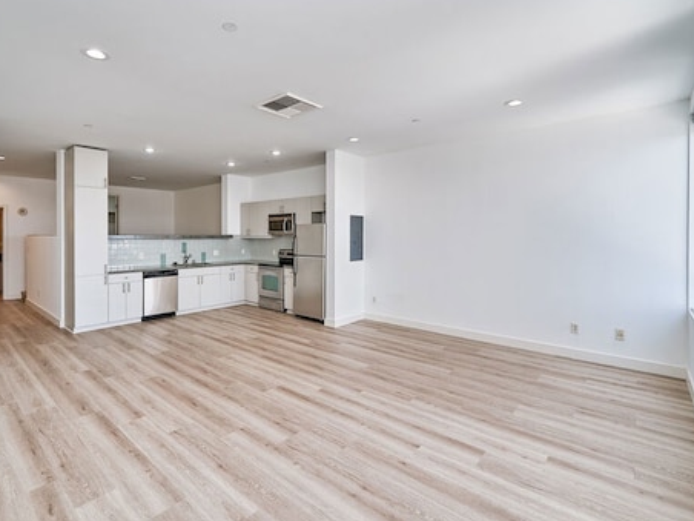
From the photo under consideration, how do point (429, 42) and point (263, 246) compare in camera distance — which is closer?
point (429, 42)

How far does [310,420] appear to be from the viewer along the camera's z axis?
8.92 feet

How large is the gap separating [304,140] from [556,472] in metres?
4.11

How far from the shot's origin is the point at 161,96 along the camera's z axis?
3.09m

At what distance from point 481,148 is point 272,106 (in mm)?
2736

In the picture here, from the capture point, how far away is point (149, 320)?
5662mm

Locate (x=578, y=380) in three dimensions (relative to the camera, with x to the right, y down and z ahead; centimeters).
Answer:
(215, 111, 362)

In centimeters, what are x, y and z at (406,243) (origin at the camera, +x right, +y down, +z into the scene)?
(85, -27, 542)

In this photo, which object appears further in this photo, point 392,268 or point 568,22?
point 392,268

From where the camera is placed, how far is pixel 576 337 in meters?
4.21

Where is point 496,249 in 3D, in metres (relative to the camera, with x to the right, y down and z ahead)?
(1.84, -0.15, 4.64)

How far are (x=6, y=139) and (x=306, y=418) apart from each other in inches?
202

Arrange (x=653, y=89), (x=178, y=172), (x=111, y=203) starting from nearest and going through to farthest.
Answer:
(x=653, y=89), (x=178, y=172), (x=111, y=203)

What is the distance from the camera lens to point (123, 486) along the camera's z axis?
1945 mm

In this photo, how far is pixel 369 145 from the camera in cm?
499

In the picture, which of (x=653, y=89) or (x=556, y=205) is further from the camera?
(x=556, y=205)

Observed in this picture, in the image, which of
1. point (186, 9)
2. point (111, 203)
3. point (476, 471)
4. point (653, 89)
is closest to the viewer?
point (186, 9)

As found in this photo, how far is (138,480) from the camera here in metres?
2.00

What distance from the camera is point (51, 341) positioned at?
4.41 meters

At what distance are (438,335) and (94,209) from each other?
5.12 metres

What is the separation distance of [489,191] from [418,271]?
1.44 m

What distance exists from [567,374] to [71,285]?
20.2ft

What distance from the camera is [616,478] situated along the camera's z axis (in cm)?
220
